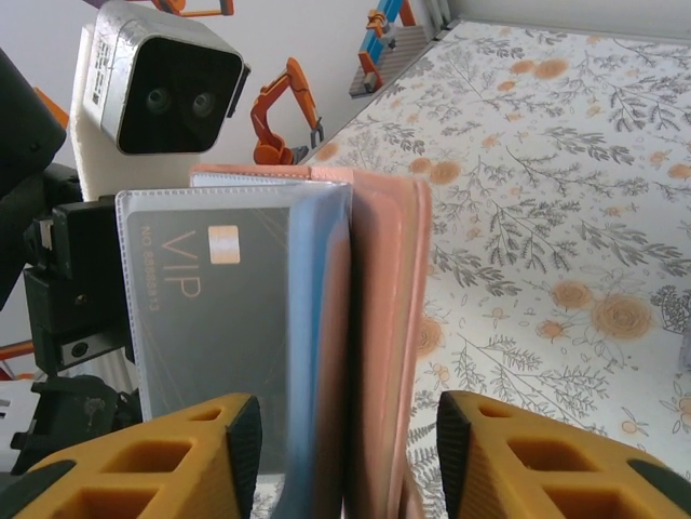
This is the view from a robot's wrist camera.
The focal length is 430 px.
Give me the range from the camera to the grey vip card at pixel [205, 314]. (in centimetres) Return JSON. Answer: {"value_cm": 12.1}
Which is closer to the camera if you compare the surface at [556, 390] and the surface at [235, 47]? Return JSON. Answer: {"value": "surface at [556, 390]"}
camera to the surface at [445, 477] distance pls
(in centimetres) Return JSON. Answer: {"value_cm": 9.0}
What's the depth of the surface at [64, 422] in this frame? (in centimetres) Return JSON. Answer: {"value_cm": 37.0}
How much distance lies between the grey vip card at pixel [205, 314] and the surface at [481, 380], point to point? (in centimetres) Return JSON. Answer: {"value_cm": 30.9}
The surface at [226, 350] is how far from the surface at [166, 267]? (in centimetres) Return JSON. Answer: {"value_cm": 2.9}
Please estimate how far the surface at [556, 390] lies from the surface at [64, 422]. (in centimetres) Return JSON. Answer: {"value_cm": 41.9}
